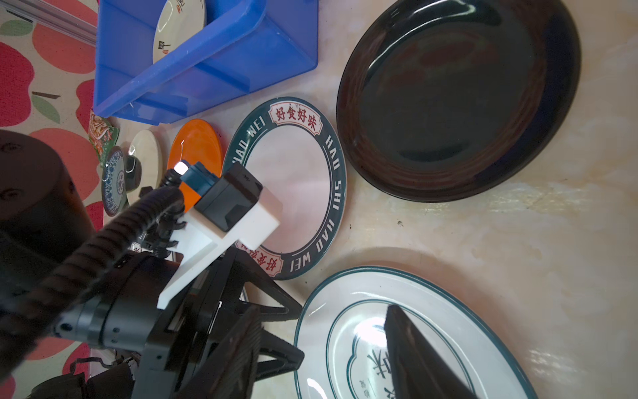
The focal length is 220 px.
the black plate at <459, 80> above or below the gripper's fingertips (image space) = above
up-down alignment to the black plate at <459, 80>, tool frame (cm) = up by 8.1
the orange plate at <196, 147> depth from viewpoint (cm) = 33.9
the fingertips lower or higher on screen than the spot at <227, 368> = higher
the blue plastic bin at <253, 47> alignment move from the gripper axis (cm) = left by 5.8, up by 10.4
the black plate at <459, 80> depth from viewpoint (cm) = 16.2
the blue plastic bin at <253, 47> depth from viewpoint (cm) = 19.7
